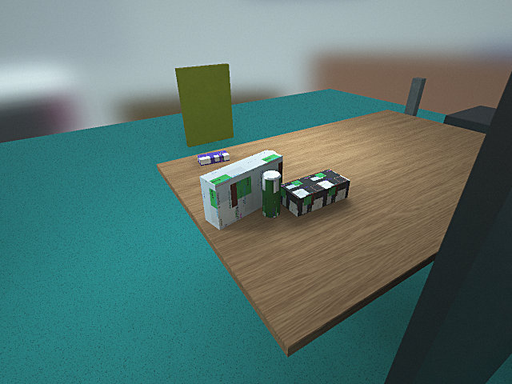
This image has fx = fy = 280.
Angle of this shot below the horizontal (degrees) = 31°
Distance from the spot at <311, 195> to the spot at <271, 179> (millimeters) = 142 millimeters
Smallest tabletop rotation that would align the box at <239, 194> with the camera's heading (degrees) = 47°
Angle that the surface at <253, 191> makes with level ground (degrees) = 90°
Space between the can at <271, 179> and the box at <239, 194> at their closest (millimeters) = 19 millimeters
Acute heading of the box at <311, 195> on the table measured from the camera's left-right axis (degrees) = 31°
